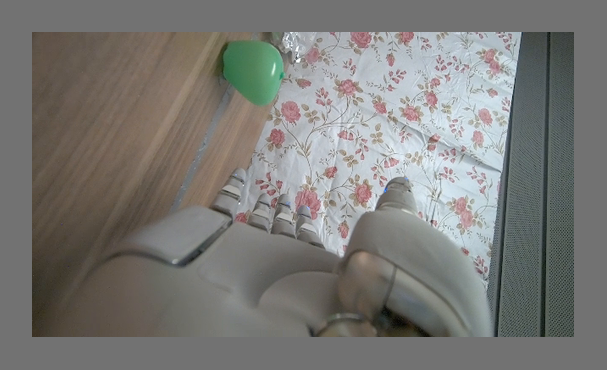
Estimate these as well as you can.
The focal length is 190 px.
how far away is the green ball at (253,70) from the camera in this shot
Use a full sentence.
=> The depth at the green ball at (253,70) is 229 mm.
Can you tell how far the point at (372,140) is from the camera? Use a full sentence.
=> From the viewpoint of this photo, the point at (372,140) is 635 mm away.
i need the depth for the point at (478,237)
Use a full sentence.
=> The point at (478,237) sits 647 mm from the camera.
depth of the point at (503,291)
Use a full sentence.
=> The point at (503,291) is at a depth of 1104 mm.
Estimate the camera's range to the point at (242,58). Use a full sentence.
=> The point at (242,58) lies at roughly 227 mm from the camera.
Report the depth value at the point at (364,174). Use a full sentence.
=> The point at (364,174) has a depth from the camera of 612 mm.
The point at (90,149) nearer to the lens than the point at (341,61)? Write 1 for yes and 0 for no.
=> 1
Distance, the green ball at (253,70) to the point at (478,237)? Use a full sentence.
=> Taking depth into account, the green ball at (253,70) and the point at (478,237) are 829 mm apart.
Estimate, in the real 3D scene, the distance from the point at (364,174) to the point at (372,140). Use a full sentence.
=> The direct distance between the point at (364,174) and the point at (372,140) works out to 118 mm.
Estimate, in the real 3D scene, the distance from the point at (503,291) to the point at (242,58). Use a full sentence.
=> A string stretched from the point at (503,291) to the point at (242,58) would measure 1666 mm.
